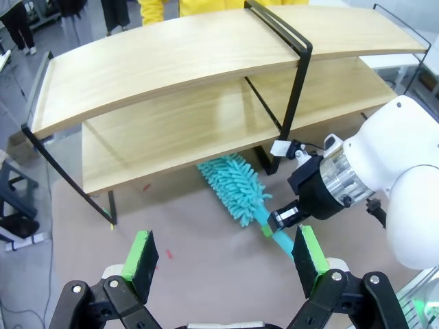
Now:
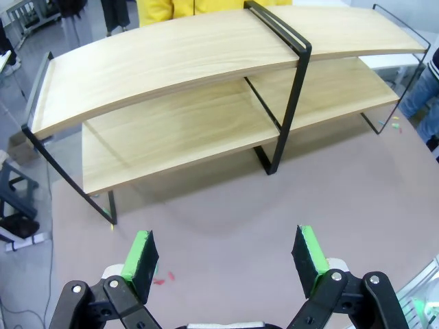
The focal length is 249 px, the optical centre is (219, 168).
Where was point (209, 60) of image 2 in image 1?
[209, 60]
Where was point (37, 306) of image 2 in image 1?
[37, 305]
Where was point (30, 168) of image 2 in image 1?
[30, 167]
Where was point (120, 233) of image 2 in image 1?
[120, 233]
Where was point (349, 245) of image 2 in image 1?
[349, 245]
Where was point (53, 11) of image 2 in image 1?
[53, 11]
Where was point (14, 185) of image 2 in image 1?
[13, 185]
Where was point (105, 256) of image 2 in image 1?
[105, 255]
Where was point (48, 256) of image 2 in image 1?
[48, 255]
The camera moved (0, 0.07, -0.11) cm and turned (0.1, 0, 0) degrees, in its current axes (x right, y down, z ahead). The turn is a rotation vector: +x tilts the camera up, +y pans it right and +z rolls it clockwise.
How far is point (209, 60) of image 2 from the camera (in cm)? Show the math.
Same point in image 1: (209, 60)
Lens distortion: too large to triangulate
Estimated depth ≈ 32.5 cm
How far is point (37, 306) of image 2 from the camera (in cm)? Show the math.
Same point in image 1: (37, 305)
Lens distortion: too large to triangulate
Estimated depth ≈ 108.6 cm
